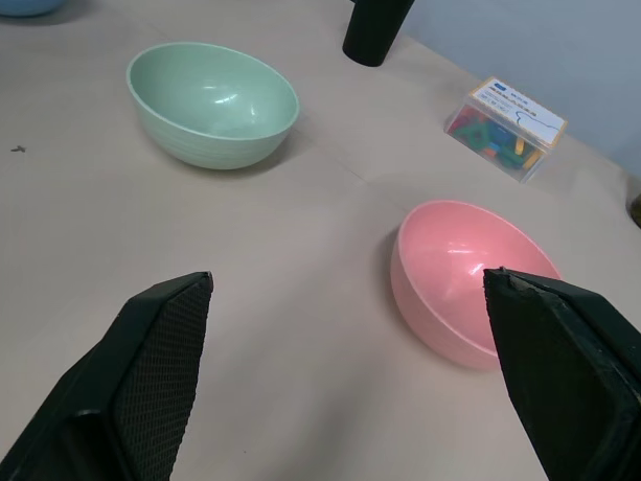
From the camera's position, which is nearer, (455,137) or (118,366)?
(118,366)

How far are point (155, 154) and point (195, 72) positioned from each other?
85mm

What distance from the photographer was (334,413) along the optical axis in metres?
0.24

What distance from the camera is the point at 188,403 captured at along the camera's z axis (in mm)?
84

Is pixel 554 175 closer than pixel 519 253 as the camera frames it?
No

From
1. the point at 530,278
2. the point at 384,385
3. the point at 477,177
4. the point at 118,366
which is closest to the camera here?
the point at 118,366

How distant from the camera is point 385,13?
495mm

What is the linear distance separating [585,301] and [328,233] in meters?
0.26

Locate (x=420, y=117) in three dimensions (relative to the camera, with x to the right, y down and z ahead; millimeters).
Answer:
(123, -151, 509)

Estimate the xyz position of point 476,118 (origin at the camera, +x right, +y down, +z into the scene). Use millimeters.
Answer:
(179, -140, 475)

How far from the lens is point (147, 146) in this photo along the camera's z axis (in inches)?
12.75

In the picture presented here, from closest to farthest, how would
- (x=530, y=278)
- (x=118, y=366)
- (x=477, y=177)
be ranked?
(x=118, y=366) < (x=530, y=278) < (x=477, y=177)

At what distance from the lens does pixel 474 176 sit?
1.506 ft

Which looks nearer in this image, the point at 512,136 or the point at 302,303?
the point at 302,303

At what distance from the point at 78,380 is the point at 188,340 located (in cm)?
2.7

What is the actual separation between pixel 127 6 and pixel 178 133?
0.962ft

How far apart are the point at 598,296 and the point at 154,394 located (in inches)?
3.12

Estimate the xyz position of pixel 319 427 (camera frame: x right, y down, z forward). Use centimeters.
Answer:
(-0.1, 10.3, 22.8)

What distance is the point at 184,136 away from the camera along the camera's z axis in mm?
274

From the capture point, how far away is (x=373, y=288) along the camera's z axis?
0.30 metres

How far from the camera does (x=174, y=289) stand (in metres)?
0.08

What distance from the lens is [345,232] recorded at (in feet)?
1.09

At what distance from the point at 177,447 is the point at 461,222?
11.11 inches
